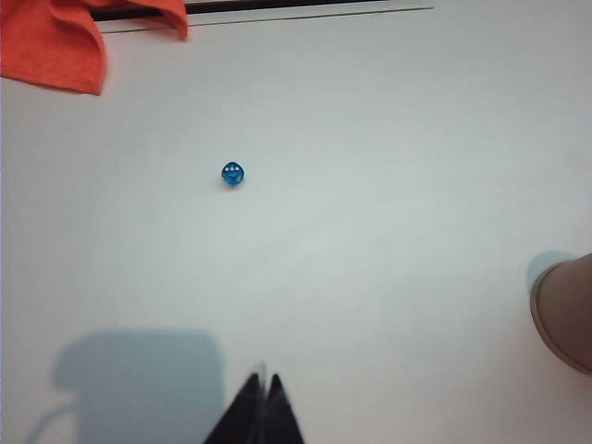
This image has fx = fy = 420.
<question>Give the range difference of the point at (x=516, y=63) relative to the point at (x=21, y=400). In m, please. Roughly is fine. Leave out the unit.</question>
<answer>0.15</answer>
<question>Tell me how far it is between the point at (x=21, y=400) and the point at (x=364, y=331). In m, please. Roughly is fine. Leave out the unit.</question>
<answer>0.19</answer>
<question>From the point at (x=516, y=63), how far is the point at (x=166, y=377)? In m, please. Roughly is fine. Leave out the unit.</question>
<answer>0.37</answer>
